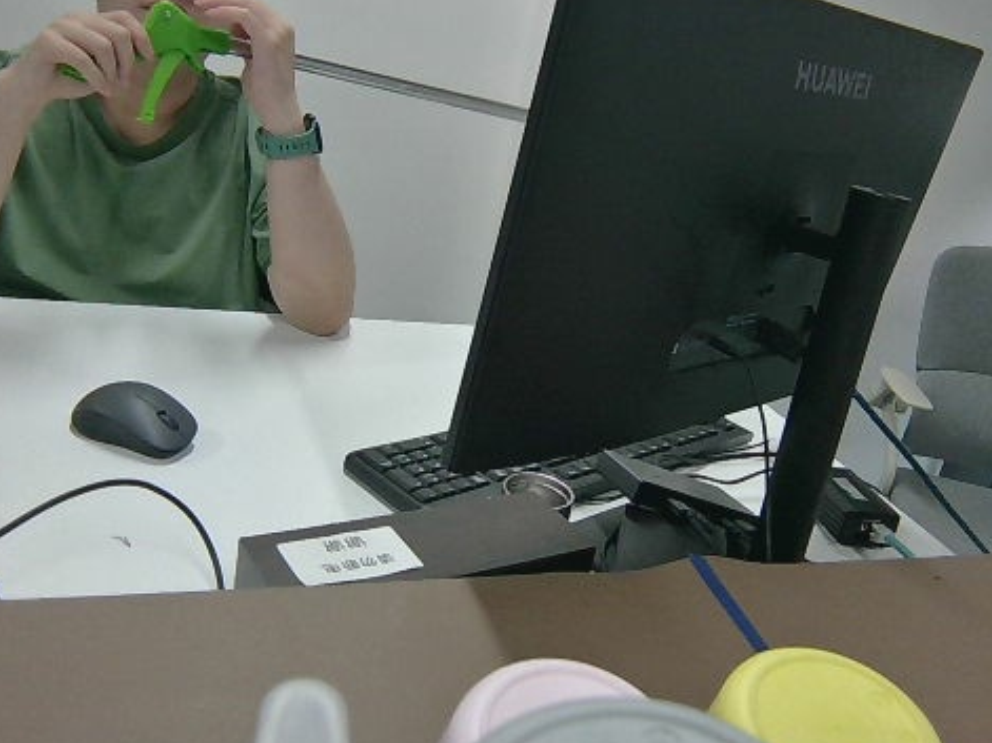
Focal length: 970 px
If the arm carries something sideways from the mouse to the black monitor, which direction does it move across the picture, right or left?
right
If you read the image row by row starting at the top edge, which of the mouse or the black monitor comes up first?
the black monitor
If the image centre were the origin and the x-axis pointed right, would the black monitor's x value be positive or negative?
positive
